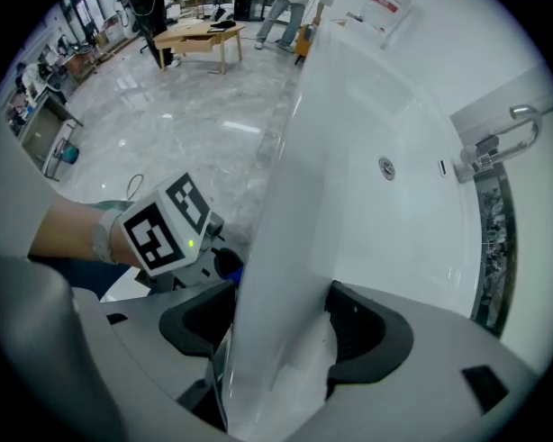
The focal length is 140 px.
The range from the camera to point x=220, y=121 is 86.0 centimeters.
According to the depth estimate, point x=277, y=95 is 96.9 centimeters from the camera.
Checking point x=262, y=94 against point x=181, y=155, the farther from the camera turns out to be point x=262, y=94.
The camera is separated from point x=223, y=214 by 82.0 centimeters.
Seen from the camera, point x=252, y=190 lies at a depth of 86.3 centimeters.
